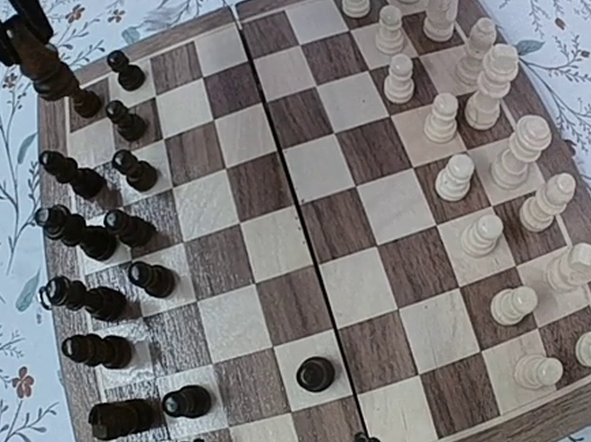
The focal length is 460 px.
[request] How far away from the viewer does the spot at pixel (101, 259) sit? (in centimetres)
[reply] 22.6 centimetres.
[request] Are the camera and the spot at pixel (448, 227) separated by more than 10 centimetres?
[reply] Yes.
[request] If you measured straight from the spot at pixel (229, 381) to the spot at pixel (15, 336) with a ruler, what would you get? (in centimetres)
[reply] 15.3 centimetres.
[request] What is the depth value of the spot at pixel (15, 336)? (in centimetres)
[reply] 24.9 centimetres.
